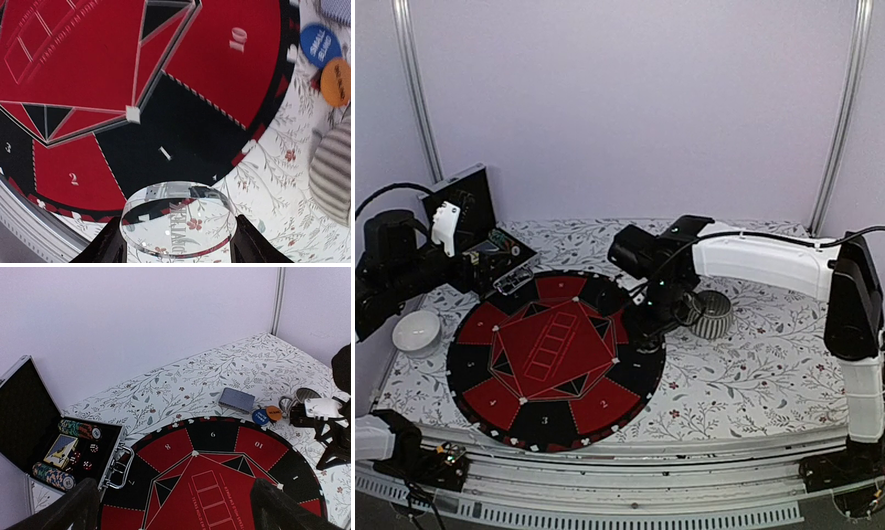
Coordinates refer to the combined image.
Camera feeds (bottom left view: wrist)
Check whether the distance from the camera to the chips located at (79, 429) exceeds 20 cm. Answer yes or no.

Yes.

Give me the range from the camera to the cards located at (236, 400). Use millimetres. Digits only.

473

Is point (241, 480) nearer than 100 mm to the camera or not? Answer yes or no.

No.

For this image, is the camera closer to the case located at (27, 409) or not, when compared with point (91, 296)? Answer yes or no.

Yes.

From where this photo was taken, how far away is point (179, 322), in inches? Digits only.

23.0

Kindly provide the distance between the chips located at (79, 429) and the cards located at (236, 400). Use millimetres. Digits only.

412

